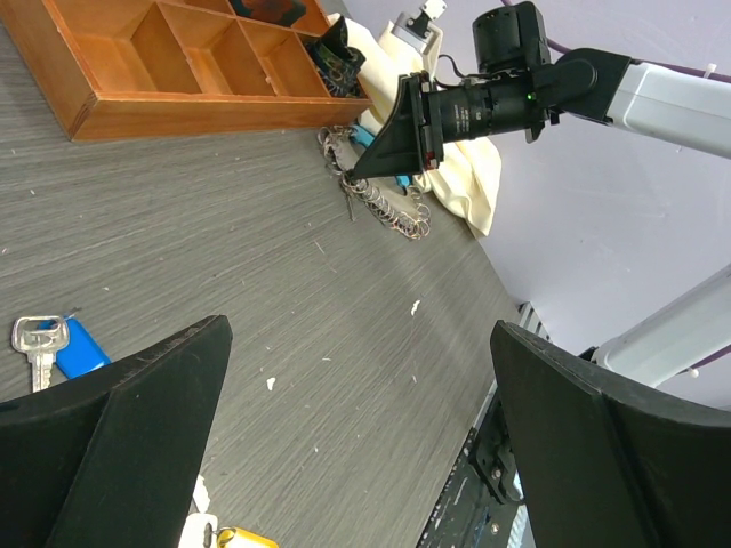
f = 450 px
Operator: please estimate depth for the surface at column 396, row 227
(Unit: centimetres)
Robot: 57.1cm
Operator: Depth-wise, which is further back, the surface at column 255, row 232 or the surface at column 511, row 127?
Robot: The surface at column 511, row 127
Operator: Is the surface at column 391, row 304 in front of the surface at column 434, row 277, as seen from the camera?
Robot: Yep
Operator: Please tell me whether the surface at column 663, row 186 or the surface at column 384, row 148 is farther from the camera.
Robot: The surface at column 663, row 186
Operator: Let me check the distance from the surface at column 255, row 232 to the surface at column 434, row 277. (Unit: centimetres)
Robot: 27.9cm
Operator: How much distance lies between the surface at column 396, row 227 and the surface at column 663, row 186, point to point in centimetres?
Robot: 42.1cm
